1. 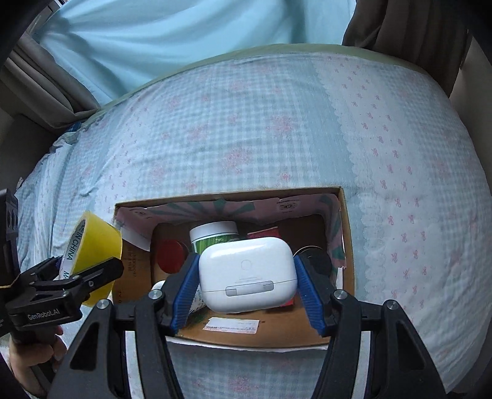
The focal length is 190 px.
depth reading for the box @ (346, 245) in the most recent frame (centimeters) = 16.8
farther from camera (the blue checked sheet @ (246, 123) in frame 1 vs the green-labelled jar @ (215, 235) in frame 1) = blue checked sheet
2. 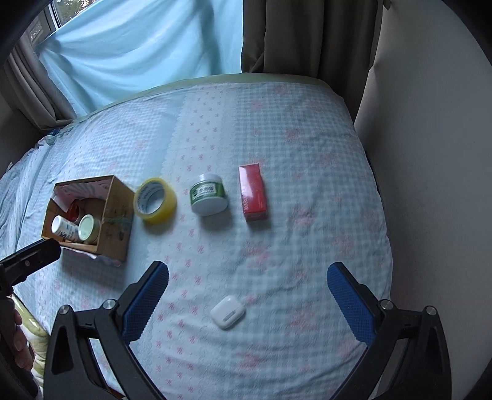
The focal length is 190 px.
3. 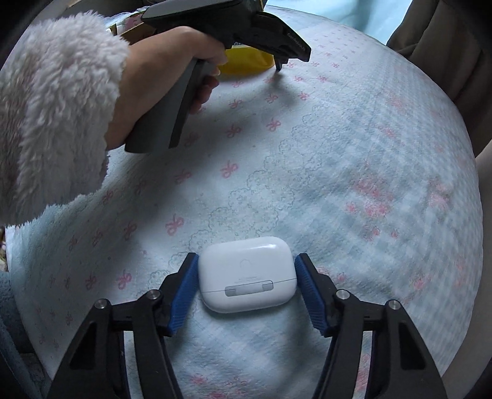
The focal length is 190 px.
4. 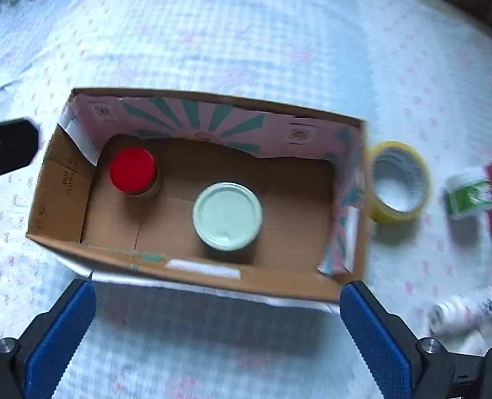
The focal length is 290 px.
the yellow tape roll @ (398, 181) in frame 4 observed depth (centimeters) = 34.4
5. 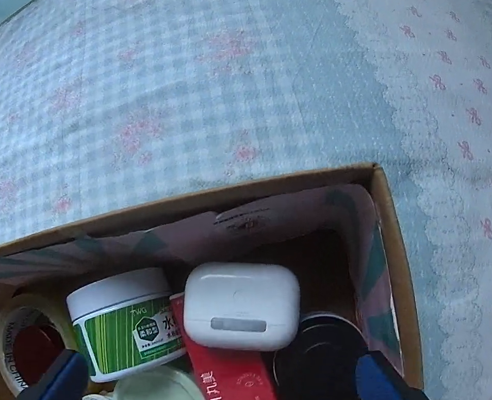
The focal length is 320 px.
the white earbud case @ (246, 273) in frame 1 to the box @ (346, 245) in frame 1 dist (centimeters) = 12.0
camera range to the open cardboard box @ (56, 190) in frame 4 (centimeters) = 26.3
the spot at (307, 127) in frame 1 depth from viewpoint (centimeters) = 31.0
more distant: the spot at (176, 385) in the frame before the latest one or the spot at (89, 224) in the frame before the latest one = spot at (89, 224) in the frame before the latest one
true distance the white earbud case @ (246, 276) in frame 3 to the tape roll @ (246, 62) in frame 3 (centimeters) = 22.9
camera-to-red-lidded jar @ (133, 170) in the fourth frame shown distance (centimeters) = 29.8
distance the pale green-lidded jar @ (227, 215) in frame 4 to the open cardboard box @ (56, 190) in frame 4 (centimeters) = 18.8
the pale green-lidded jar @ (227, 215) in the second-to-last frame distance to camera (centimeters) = 29.2
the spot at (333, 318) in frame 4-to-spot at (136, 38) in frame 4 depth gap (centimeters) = 10.2
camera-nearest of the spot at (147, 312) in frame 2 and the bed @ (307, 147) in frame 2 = spot at (147, 312) in frame 2
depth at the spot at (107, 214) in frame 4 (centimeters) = 32.5
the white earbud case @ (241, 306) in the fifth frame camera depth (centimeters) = 14.3
